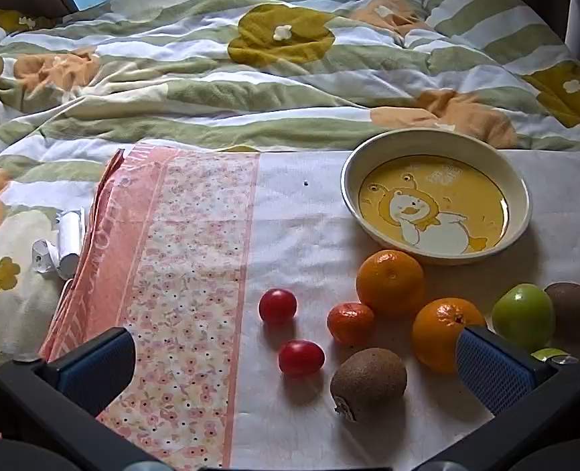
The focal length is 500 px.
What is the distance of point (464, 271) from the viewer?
464mm

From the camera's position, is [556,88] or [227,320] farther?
[556,88]

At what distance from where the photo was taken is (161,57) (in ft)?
3.767

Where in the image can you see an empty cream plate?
[437,202]

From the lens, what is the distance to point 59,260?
722mm

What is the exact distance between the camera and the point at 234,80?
104.7 cm

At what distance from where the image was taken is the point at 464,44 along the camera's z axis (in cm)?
109.4

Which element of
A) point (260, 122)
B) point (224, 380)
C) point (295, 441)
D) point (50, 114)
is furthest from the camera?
point (50, 114)

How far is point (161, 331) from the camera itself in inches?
17.08

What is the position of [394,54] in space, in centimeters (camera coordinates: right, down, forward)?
(23.1, -39.8, 103.5)

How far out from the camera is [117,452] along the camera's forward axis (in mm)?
67

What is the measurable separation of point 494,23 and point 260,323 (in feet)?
3.669

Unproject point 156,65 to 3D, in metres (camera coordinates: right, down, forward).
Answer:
(-0.322, -0.404, 1.120)

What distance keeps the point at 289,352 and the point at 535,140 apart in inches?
29.34

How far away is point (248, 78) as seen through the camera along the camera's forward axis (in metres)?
1.056

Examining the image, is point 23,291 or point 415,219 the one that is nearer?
point 415,219

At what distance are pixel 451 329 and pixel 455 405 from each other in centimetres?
6.5

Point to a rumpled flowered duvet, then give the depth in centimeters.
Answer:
[203,75], 108.1 centimeters

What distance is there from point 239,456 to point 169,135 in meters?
0.751
